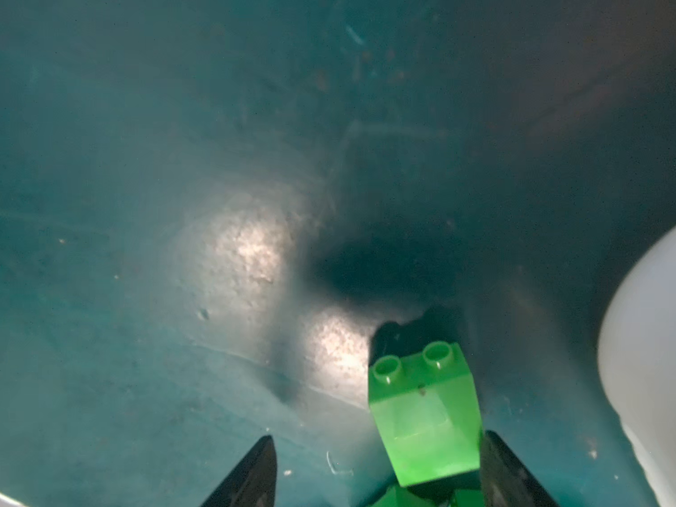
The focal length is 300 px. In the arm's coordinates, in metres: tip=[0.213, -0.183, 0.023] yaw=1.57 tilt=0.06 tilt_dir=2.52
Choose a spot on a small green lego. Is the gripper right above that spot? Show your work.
Small green lego: at (423, 419)
Spot straight below the gripper: (373, 446)
Offset right in the picture ≈ 0.015 m
Offset up in the picture ≈ 0.010 m
Picture right, in the arm's axes = (cos(yaw), sin(yaw)) = (cos(1.57), sin(1.57)) = (0.001, 1.000)
Picture up, in the arm's axes = (-sin(yaw), cos(yaw)) = (-1.000, 0.001)
Move = offset right × picture right + offset up × picture up = 0.015 × (0.001, 1.000) + 0.010 × (-1.000, 0.001) = (-0.010, 0.015) m
Goal = tip + move = (0.213, -0.183) + (-0.010, 0.015) = (0.203, -0.168) m
Distance to move = √((-0.010)² + 0.015²) = 0.018 m
Lined up (within 0.02 m)? 0.018 < 0.02, so yes
